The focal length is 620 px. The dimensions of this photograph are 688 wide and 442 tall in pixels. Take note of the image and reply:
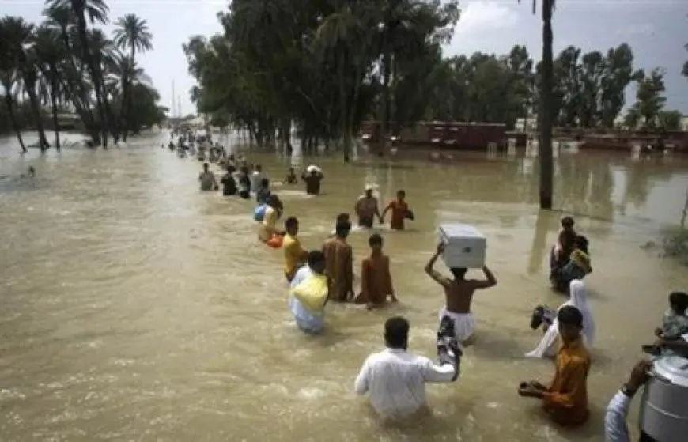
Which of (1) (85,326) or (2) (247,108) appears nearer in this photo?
(1) (85,326)

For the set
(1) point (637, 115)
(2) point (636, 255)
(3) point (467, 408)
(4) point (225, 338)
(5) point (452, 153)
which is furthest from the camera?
(1) point (637, 115)

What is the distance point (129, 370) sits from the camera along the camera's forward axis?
6582 mm

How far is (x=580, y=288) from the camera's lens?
6.54 m

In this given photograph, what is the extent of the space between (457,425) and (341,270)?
3.54m

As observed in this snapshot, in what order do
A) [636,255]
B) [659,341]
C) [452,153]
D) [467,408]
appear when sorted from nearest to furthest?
1. [659,341]
2. [467,408]
3. [636,255]
4. [452,153]

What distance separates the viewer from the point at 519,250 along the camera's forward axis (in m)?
13.4

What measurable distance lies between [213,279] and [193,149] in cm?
4161

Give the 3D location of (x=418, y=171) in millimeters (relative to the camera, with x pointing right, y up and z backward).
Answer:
(4054, 2703, -33500)

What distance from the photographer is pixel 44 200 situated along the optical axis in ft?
69.7

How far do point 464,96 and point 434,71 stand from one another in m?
24.0

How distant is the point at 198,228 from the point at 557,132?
58.3 m

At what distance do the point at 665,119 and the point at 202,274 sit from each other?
70.9 m

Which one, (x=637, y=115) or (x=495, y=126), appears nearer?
(x=495, y=126)

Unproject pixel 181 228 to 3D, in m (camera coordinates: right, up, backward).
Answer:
(-4.05, -0.20, -15.38)

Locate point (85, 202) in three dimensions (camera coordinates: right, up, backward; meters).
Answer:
(-8.60, 0.61, -20.58)

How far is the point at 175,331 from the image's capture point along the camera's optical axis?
7.83 meters

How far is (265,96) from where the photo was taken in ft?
137

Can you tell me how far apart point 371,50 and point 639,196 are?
1990cm

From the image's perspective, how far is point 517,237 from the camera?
48.3 ft

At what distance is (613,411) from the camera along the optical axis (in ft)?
14.4

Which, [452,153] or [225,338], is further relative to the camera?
[452,153]

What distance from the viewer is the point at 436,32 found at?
46.2 meters
